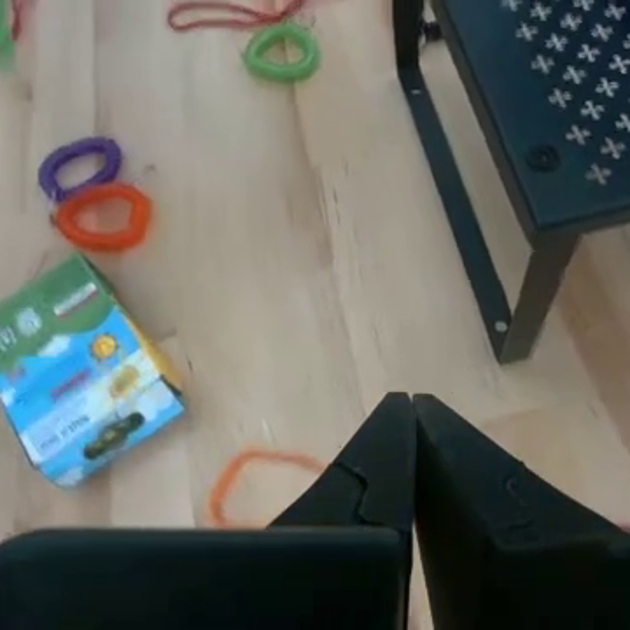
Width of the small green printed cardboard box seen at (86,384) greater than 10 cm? No
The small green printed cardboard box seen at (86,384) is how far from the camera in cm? From the lens, the small green printed cardboard box seen at (86,384) is about 28.0 cm away.
